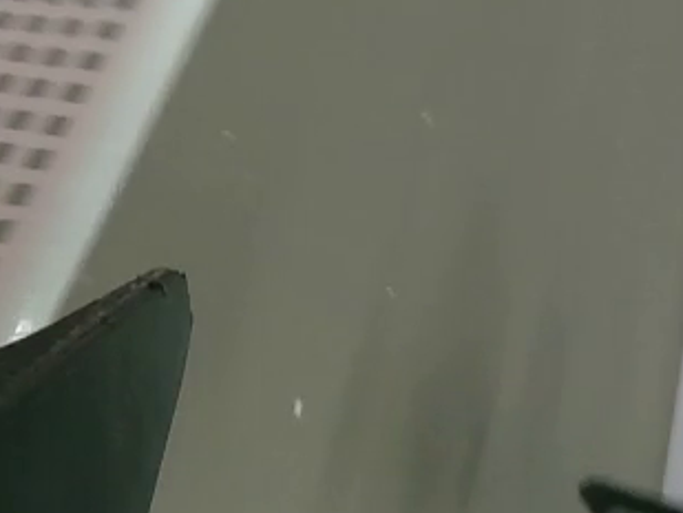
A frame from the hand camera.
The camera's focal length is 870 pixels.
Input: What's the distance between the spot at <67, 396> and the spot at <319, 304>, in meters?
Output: about 0.339 m
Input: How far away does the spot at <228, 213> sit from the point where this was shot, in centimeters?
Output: about 39.5 cm
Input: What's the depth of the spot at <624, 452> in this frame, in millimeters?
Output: about 762 mm
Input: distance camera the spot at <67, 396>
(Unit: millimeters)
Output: about 107 mm
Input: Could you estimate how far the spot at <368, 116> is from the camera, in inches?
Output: about 18.2 in
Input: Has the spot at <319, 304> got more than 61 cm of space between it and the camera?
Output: no
